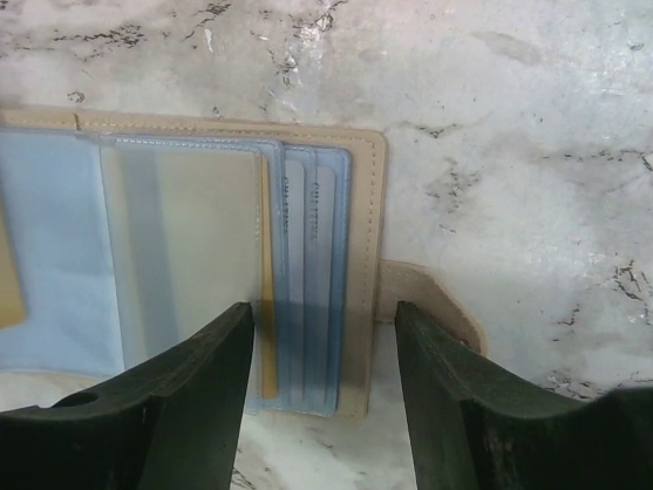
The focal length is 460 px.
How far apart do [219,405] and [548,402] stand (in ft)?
0.231

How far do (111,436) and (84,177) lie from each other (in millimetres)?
129

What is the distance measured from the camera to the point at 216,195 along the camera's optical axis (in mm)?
151

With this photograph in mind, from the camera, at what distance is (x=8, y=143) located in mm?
166

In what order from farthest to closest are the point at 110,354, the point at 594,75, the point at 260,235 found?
the point at 110,354
the point at 260,235
the point at 594,75

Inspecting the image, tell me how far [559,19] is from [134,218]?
0.477 ft

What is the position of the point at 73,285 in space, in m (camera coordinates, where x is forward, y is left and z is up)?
(0.176, 0.096, -0.015)

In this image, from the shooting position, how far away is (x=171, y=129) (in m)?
0.152

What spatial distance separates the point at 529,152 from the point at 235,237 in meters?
0.094

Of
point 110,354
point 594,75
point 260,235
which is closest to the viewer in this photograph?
point 594,75

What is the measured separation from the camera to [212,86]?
0.146 meters

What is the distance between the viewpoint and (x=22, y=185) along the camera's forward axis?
169 mm

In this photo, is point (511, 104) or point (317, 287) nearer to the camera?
point (511, 104)

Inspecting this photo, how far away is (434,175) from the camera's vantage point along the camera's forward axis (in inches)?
5.46

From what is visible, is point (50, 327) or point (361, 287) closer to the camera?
point (361, 287)

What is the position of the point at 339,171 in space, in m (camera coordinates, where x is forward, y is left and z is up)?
(0.141, -0.004, 0.022)

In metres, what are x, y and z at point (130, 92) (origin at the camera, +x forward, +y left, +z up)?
(0.152, 0.063, 0.050)

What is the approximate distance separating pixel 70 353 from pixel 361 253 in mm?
127

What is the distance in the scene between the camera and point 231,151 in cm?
14.8

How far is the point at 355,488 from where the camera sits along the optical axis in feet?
0.581

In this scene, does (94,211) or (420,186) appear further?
(94,211)

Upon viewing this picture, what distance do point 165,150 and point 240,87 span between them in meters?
0.033

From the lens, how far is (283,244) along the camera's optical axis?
15.0cm
